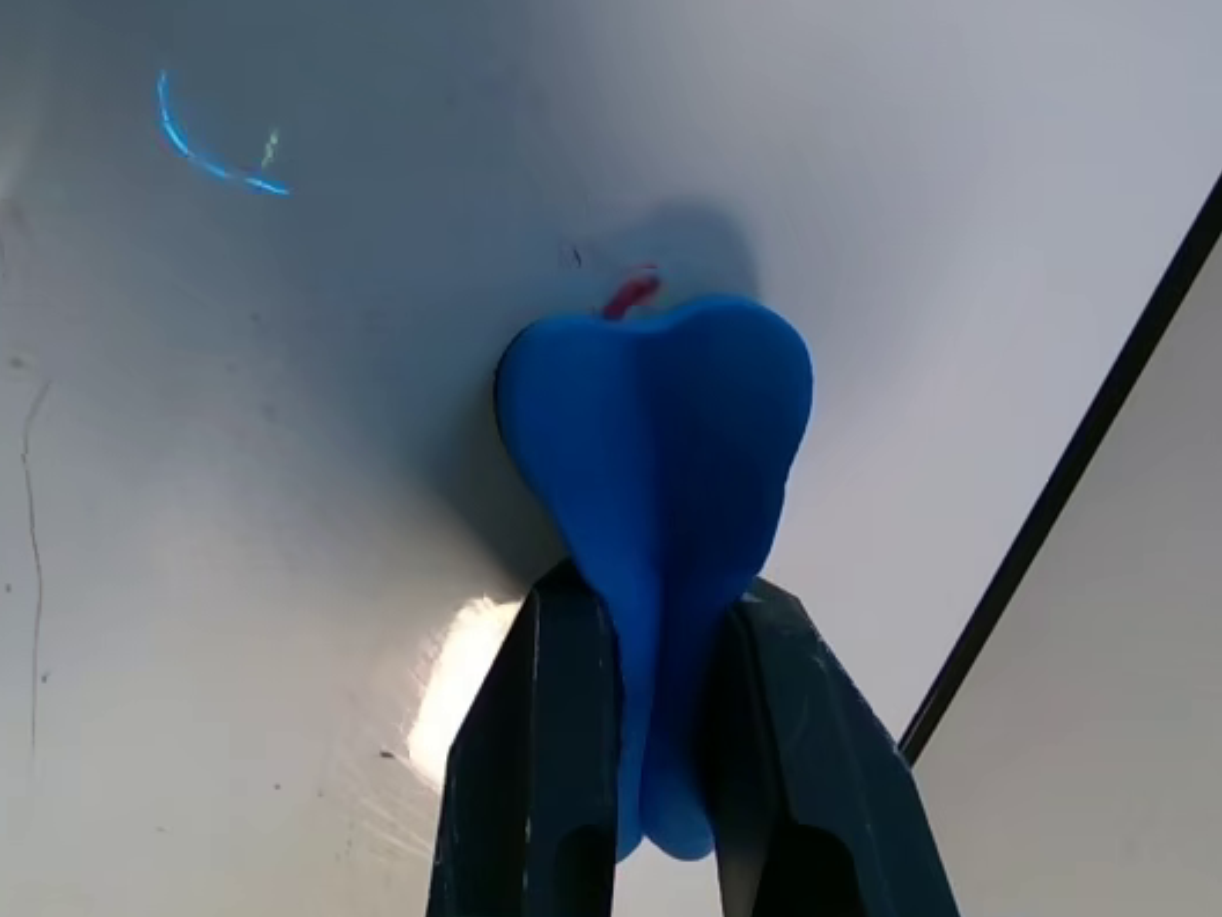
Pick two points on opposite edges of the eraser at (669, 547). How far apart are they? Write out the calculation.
Actual size: about 7.0 cm
Edges: (647, 319), (699, 858)
Apparent size = sqrt((699 - 647)^2 + (858 - 319)^2) = 542 px
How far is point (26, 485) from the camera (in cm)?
11.9
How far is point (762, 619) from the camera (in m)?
0.106
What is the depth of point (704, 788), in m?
0.115
